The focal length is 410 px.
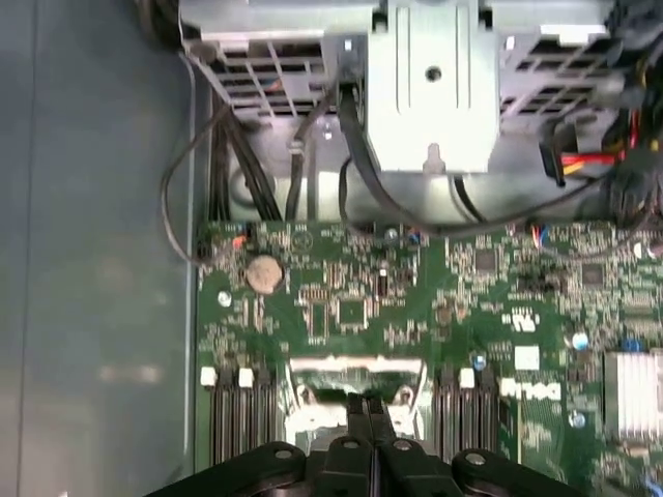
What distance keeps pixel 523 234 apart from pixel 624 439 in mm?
125

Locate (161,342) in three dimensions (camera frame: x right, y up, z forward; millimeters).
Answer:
(-83, -42, 201)

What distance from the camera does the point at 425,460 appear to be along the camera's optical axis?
107 mm

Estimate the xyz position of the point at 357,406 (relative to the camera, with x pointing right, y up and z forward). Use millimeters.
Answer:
(10, -55, 151)

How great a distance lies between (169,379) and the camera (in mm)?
209

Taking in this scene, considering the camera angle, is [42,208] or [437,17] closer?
[42,208]

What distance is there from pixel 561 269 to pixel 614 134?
79 millimetres

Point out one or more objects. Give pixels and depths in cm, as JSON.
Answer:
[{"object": "cage", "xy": [434, 93], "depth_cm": 15.2}]

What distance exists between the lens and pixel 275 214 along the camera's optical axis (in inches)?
9.71

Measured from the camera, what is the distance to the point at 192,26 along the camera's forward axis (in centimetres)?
16.2

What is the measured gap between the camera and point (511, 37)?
0.16 m

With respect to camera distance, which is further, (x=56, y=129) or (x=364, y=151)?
(x=364, y=151)

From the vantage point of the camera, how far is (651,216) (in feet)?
0.72

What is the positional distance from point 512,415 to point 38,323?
0.20 m

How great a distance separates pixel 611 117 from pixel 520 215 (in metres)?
0.09

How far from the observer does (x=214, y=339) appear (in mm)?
236

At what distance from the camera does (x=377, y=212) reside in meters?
0.24

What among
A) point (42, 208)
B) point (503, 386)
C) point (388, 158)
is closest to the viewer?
point (42, 208)
